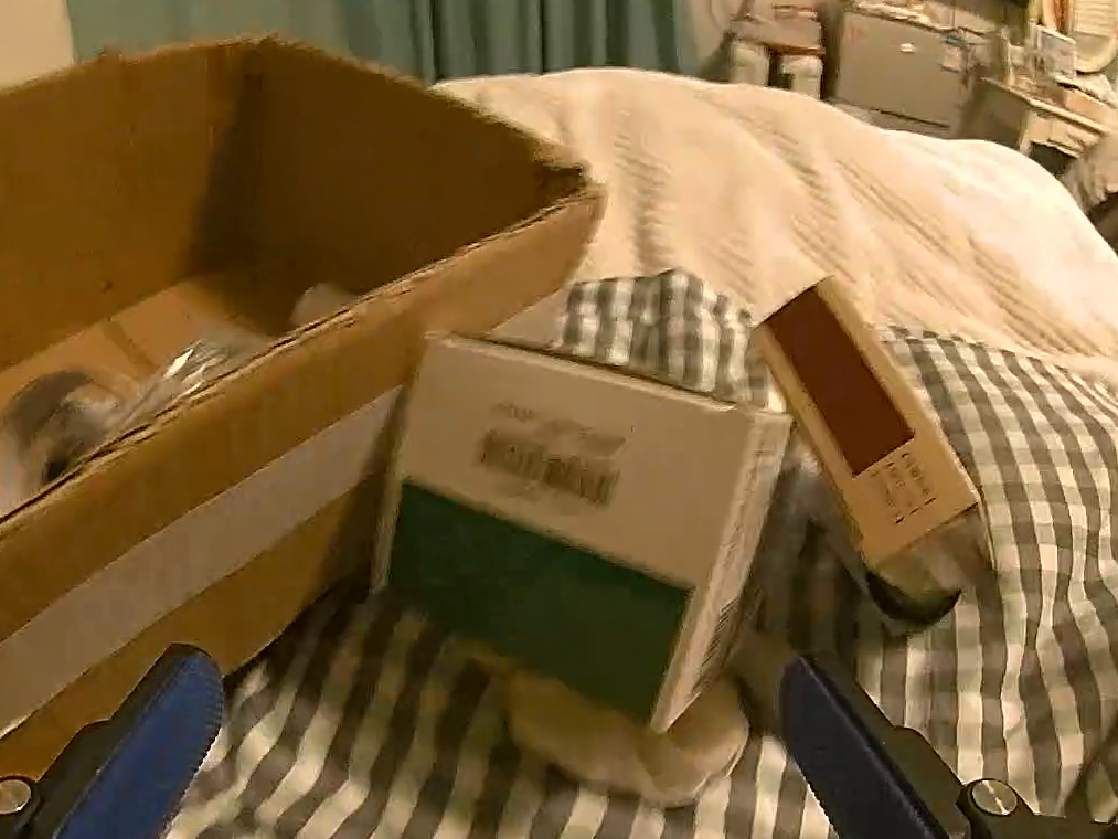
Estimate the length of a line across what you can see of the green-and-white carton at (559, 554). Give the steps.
Actual size ≈ 7.1 cm
Endpoints: (526, 672), (612, 370)
Size in pixels = √((612 − 526)² + (672 − 370)²) = 314 px
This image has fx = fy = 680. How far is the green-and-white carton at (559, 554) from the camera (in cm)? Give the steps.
Distance from the camera = focal length × actual size / size in pixels = 680 × 7.1 / 314 = 15.4 cm
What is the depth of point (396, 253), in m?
0.30
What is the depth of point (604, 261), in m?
0.40
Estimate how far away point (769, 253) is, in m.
0.39
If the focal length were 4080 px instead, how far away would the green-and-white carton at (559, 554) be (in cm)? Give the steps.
Distance from the camera = focal length × actual size / size in pixels = 4080 × 7.1 / 314 = 92.3 cm
